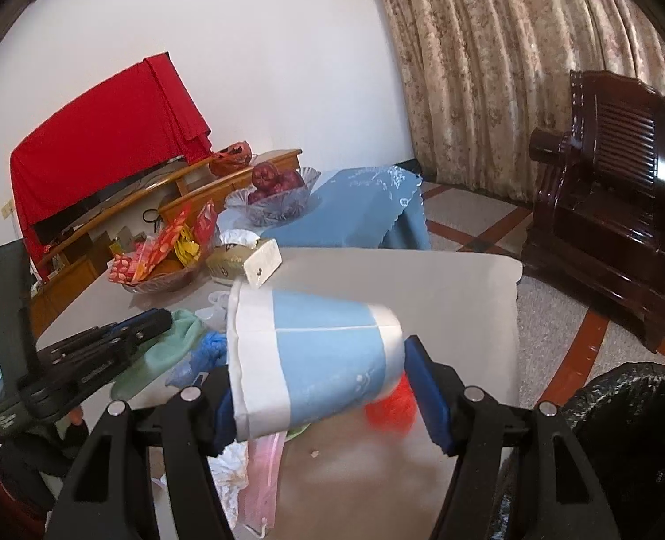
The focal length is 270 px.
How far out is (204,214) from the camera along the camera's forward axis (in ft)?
1.81

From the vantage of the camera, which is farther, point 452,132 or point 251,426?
point 452,132

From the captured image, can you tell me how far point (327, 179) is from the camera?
90.9cm

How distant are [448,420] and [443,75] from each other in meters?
2.20

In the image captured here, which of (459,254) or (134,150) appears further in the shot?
(134,150)

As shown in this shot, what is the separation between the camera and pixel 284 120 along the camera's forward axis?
1.65 m

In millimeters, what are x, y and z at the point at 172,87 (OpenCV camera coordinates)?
(-798, -911, 948)

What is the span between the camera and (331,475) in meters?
0.18

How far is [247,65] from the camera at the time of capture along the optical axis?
1342 millimetres

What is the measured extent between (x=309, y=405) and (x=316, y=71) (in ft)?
6.98

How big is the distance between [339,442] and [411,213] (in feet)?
2.83

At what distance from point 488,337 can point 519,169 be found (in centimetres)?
175.4

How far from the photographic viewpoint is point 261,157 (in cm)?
151.7

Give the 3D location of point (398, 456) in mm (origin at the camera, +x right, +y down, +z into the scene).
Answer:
(54, 152, 179)

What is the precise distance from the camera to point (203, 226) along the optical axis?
1.704 ft

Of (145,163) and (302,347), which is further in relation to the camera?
(145,163)

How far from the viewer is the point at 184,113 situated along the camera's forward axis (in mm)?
1036

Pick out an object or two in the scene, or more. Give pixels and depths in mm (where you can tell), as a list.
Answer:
- black-lined bin (634, 427)
- desk (465, 294): 314 mm
- blue-and-white paper cup (315, 361): 94 mm
